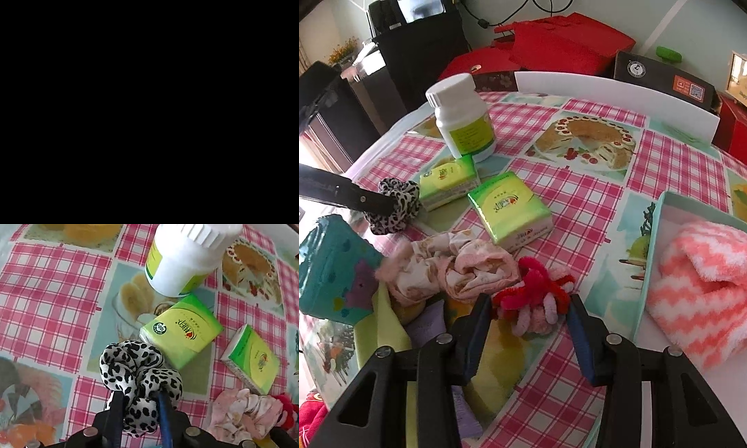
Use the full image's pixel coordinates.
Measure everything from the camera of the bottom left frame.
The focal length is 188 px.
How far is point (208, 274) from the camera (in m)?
0.136
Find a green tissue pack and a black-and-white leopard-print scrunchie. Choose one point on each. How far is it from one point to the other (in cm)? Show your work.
Green tissue pack: pixel (181, 334), depth ≈ 15.2 cm
Black-and-white leopard-print scrunchie: pixel (133, 359), depth ≈ 13.5 cm
Gap across the image ≈ 4.3 cm
Depth gap = 15.2 - 13.5 = 1.7 cm
Straight-line distance = sqrt(gap across the image^2 + depth gap^2) = sqrt(4.3^2 + 1.7^2) = 4.6 cm
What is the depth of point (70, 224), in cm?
17.9
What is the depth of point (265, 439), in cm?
16.4
